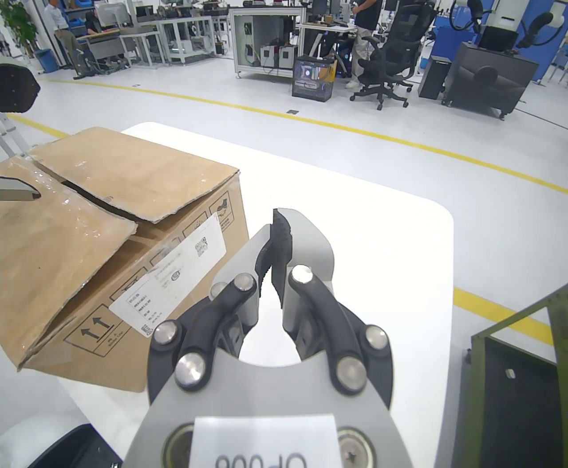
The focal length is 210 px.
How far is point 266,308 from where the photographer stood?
1.000ft

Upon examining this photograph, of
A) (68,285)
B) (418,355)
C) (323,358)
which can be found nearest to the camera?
(323,358)

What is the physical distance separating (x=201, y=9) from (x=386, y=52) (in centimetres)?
461.1

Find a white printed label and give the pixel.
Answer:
(169, 274)

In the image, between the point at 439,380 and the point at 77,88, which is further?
the point at 77,88

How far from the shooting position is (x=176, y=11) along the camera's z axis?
12.694 feet

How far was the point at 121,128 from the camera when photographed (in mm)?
2148

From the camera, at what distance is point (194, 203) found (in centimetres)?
21.1

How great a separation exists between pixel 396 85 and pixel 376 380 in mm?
4241

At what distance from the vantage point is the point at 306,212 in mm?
432

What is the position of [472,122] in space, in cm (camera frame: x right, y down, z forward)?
(236.8, -126.4, 236.4)

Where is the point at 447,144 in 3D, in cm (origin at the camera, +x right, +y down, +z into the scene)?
(165.6, -79.8, 196.0)

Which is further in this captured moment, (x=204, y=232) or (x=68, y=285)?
(x=204, y=232)

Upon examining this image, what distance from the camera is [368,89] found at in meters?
2.658

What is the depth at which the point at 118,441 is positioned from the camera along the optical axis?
8.03 inches

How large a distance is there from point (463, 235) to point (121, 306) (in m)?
1.645

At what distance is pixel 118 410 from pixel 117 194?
0.244 m

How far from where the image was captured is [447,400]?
2.318ft
